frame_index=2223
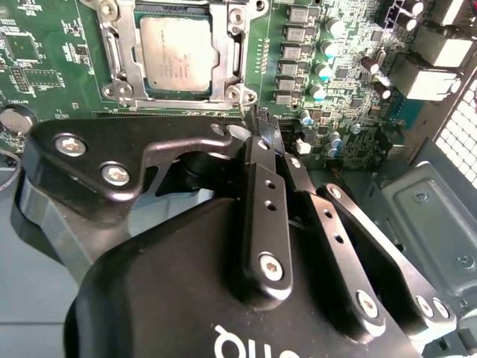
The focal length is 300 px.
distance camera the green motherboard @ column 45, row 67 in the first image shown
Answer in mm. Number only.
185
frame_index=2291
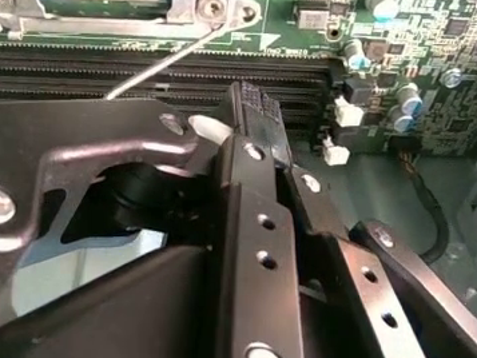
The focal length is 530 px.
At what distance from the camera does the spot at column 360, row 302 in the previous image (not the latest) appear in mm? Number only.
71
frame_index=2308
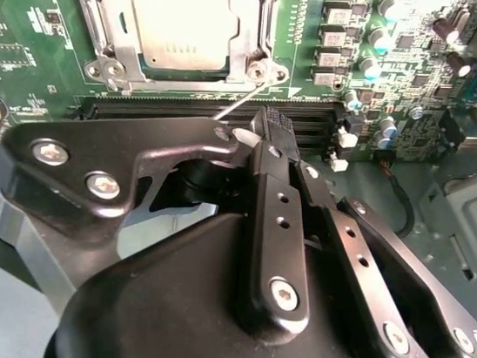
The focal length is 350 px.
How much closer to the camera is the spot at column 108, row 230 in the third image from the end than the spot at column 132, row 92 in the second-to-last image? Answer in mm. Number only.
132
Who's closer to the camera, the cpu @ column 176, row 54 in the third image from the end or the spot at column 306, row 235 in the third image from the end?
spot at column 306, row 235 in the third image from the end
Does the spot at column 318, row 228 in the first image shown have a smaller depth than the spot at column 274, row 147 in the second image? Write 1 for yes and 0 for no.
1
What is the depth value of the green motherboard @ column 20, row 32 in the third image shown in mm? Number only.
163
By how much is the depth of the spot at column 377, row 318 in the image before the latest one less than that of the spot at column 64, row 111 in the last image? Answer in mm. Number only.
109
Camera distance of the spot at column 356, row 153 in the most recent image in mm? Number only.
226
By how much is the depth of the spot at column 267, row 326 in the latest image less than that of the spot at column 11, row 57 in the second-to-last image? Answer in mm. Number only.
127
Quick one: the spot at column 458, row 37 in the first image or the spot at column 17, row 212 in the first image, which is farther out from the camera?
spot at column 458, row 37 in the first image
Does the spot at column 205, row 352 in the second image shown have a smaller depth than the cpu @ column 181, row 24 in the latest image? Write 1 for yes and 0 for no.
1
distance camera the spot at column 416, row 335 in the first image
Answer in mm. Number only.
84
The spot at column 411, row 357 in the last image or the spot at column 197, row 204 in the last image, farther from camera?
spot at column 197, row 204 in the last image
